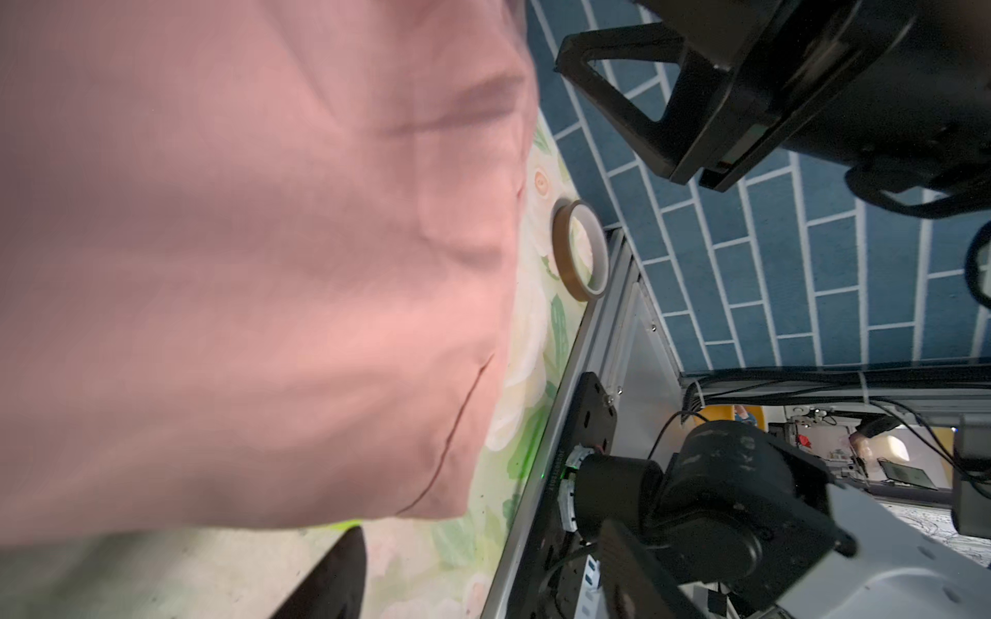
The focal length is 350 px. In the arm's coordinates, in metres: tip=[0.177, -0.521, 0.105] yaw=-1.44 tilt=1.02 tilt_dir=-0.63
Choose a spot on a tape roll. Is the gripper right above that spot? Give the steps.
Tape roll: at (569, 211)
Going straight down, the gripper lands at: (325, 490)
Error right in the picture ≈ 0.201 m
Error up in the picture ≈ 0.201 m
Picture right, in the arm's axes = (cos(yaw), sin(yaw)) = (cos(-1.44), sin(-1.44)) = (0.130, -0.991)
Picture up, in the arm's axes = (-sin(yaw), cos(yaw)) = (0.991, 0.130)
Move = error right × picture right + error up × picture up = 0.201 × (0.130, -0.991) + 0.201 × (0.991, 0.130) = (0.225, -0.173) m
New position = tip + move = (0.177, -0.521) + (0.225, -0.173) = (0.402, -0.694) m
Distance to move = √(0.225² + (-0.173)²) = 0.284 m
Lined up (within 0.02 m)? 0.284 ≥ 0.02, so no
